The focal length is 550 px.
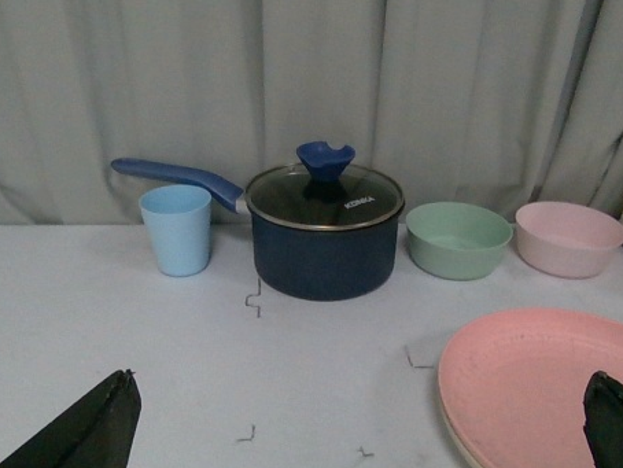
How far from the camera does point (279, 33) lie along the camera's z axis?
1.850 ft

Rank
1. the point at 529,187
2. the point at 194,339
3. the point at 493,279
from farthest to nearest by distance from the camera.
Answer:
the point at 529,187 > the point at 493,279 > the point at 194,339

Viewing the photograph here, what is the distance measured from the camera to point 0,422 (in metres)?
0.42

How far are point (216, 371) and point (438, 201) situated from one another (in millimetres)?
356

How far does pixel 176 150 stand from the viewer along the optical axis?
63.2 cm

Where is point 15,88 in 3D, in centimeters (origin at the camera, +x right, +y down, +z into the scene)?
(-31.9, -15.7, 58.8)

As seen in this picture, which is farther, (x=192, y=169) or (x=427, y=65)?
(x=192, y=169)

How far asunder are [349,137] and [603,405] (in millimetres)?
557

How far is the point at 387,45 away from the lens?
0.57 m

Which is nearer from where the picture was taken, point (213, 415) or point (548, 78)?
point (213, 415)

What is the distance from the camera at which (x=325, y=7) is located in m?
0.55

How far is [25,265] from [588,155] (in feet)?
2.20

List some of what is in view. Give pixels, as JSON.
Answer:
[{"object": "pink plate", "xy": [577, 404]}]

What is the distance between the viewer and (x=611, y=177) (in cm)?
67.9

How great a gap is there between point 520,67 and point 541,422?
0.38 m

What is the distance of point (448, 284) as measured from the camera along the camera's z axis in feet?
1.98

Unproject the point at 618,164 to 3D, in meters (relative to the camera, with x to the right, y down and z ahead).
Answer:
(0.369, -0.084, 0.667)

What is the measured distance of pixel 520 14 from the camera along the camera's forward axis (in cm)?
57.4
